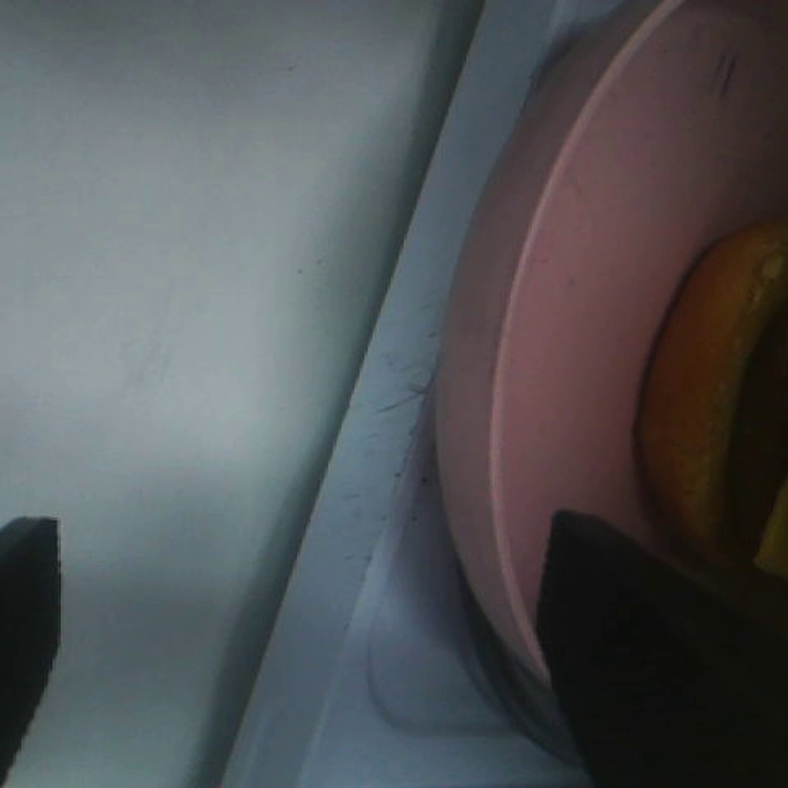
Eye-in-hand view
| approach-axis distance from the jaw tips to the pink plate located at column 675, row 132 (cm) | 13.4 |
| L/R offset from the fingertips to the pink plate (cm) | 10.6 to the right |
